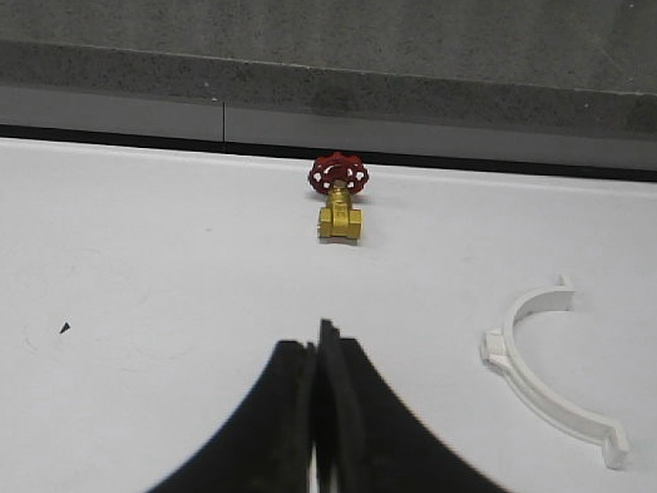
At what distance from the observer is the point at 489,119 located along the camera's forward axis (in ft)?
1.855

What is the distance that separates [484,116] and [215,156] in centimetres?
25.2

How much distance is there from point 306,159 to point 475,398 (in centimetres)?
29.0

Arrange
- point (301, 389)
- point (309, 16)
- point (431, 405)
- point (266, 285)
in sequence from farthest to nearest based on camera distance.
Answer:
point (309, 16), point (266, 285), point (431, 405), point (301, 389)

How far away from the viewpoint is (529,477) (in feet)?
1.182

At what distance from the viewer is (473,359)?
1.389 ft

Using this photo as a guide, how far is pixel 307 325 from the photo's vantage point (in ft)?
1.414

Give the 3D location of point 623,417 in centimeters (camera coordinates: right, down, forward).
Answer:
(18.7, 10.8, 39.9)

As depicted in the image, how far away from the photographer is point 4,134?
57.0 cm

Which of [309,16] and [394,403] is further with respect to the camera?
[309,16]

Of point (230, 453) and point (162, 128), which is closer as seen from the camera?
point (230, 453)

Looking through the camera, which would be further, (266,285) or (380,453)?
(266,285)

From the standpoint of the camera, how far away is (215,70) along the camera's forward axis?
52.6 centimetres

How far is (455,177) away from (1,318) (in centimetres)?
40.1

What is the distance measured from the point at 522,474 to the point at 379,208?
253 mm

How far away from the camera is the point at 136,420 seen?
360 millimetres

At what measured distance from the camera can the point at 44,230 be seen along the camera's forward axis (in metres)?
0.476

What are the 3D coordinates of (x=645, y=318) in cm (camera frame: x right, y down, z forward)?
(23.6, 5.3, 46.8)

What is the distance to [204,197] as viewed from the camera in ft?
1.735

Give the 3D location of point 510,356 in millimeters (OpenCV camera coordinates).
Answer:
(119, 72, 407)

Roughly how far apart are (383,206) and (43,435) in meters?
0.321

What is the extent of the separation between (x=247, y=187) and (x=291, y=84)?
0.098 meters

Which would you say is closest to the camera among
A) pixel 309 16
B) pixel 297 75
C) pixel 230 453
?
pixel 230 453
